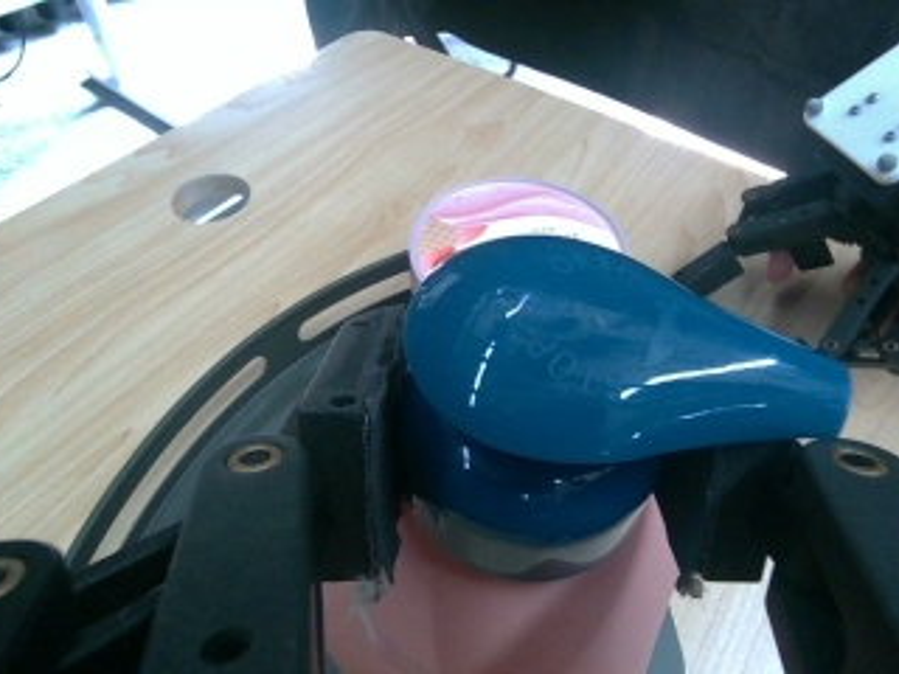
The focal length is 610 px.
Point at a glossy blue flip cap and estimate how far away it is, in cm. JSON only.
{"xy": [580, 363], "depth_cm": 7.6}
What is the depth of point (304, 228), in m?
0.380
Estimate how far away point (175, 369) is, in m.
0.309
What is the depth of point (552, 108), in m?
0.475
